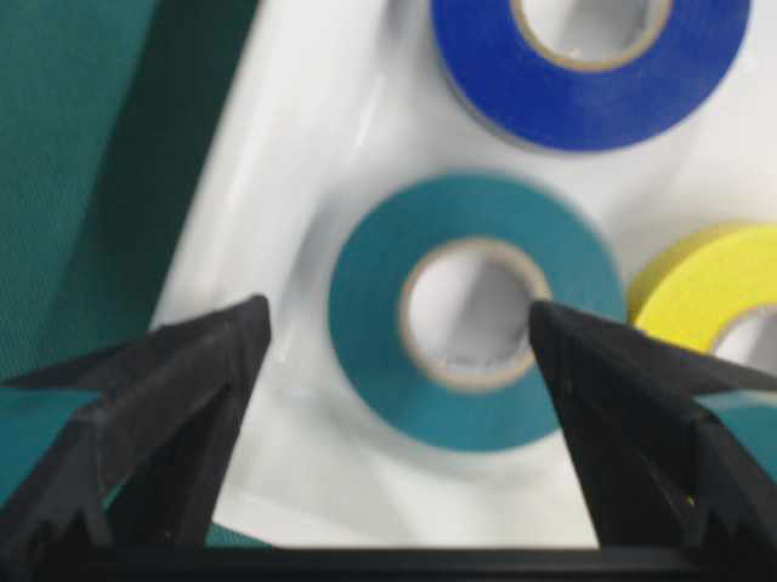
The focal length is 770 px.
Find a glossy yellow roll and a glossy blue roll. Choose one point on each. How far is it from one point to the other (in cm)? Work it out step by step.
Glossy yellow roll: pixel (705, 285), depth ~ 18.2 cm
Glossy blue roll: pixel (589, 78), depth ~ 17.9 cm
Gap in the image plane ~ 5.6 cm
Depth gap = 18.2 - 17.9 = 0.3 cm
Straight-line distance = sqrt(gap in the image plane**2 + depth gap**2) = sqrt(5.6**2 + 0.3**2) = 5.6 cm
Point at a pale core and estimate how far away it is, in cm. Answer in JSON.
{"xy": [475, 314], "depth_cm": 20.4}
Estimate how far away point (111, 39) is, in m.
0.203
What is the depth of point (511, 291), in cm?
20.2
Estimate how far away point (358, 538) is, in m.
0.206
